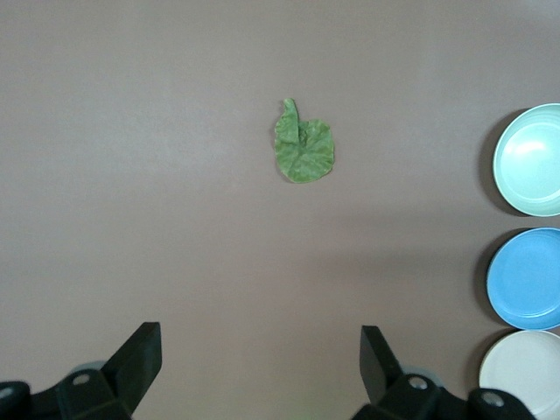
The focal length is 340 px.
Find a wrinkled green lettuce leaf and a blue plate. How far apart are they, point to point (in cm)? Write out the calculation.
Wrinkled green lettuce leaf: at (304, 146), depth ≈ 60.7 cm
Blue plate: at (523, 271), depth ≈ 63.8 cm
Offset across the image ≈ 47.8 cm
Depth offset = 63.8 − 60.7 = 3.1 cm
Total distance = √(offset across the image² + depth offset²) = √(47.8² + 3.1²) = 47.9 cm
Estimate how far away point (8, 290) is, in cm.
63.4
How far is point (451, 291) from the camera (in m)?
0.650
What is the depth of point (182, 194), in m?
0.618
